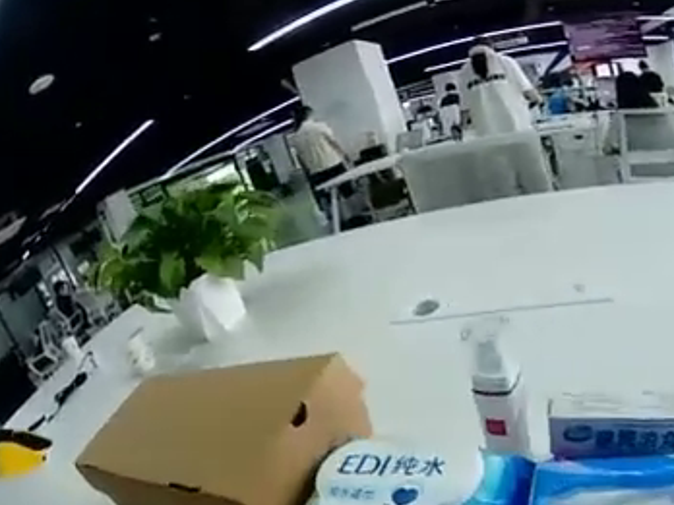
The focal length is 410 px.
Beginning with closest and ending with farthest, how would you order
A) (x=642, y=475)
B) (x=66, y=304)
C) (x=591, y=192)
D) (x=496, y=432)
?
1. (x=642, y=475)
2. (x=496, y=432)
3. (x=591, y=192)
4. (x=66, y=304)

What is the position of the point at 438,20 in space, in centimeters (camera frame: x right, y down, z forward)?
(135.6, -379.3, 560.9)

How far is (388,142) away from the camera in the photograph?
5572 mm

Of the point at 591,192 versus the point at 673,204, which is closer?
the point at 673,204

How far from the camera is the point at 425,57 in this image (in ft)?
20.759

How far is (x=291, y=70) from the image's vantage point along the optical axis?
5.825 m

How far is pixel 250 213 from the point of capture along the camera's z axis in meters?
0.791

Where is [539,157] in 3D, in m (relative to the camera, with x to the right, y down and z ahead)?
(0.535, -0.291, 1.018)

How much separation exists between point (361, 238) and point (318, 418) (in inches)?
33.12

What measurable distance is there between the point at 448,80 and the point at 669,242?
6.605 meters

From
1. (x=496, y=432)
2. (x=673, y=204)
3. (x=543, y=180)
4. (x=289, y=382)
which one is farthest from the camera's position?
(x=543, y=180)

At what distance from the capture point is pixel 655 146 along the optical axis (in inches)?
72.94

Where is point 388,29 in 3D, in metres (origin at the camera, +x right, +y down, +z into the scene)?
(0.607, -3.519, 5.657)

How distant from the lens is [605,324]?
366mm

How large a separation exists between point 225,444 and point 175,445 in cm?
5.9

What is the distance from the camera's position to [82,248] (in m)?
5.975

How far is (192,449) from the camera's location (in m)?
0.275

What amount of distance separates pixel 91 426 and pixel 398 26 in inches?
252.20

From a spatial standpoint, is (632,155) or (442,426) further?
(632,155)

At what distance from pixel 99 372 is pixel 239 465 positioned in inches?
39.58

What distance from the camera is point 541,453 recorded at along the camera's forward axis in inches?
9.79

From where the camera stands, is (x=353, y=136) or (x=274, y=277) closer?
(x=274, y=277)

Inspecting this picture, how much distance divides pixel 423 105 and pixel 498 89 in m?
4.130
